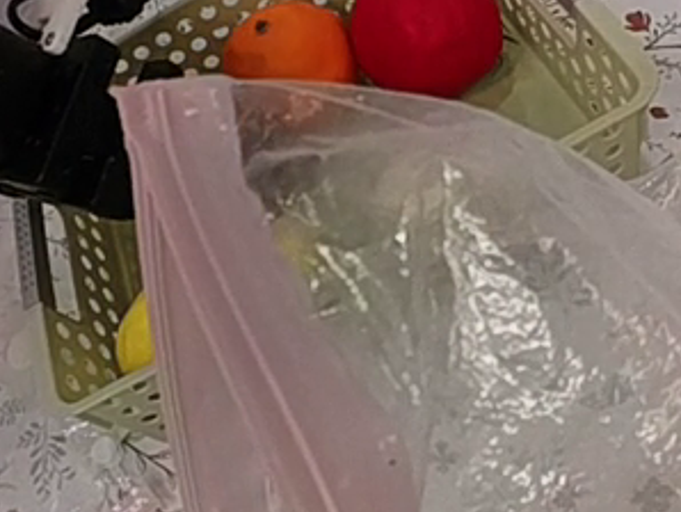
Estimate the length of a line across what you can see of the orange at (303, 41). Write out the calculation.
True size ≈ 6.5 cm
Opposite edges: (227, 41), (348, 41)
Apparent size = 348 − 227 = 121 px
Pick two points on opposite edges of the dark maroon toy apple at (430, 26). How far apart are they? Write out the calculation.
True size ≈ 7.8 cm
Opposite edges: (348, 26), (501, 26)
Apparent size = 501 − 348 = 153 px
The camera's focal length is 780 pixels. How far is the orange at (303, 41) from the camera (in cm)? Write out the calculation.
Distance from the camera = focal length × true size ÷ apparent size = 780 × 6.5 ÷ 121 = 41.9 cm
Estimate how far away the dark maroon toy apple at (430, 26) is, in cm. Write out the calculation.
Distance from the camera = focal length × true size ÷ apparent size = 780 × 7.8 ÷ 153 = 39.8 cm
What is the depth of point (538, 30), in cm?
38.7
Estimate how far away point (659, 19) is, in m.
0.40
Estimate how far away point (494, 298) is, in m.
0.30
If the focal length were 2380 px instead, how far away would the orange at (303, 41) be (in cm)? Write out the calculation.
Distance from the camera = focal length × true size ÷ apparent size = 2380 × 6.5 ÷ 121 = 127.9 cm
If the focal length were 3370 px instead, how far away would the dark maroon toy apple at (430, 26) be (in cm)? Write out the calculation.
Distance from the camera = focal length × true size ÷ apparent size = 3370 × 7.8 ÷ 153 = 171.8 cm
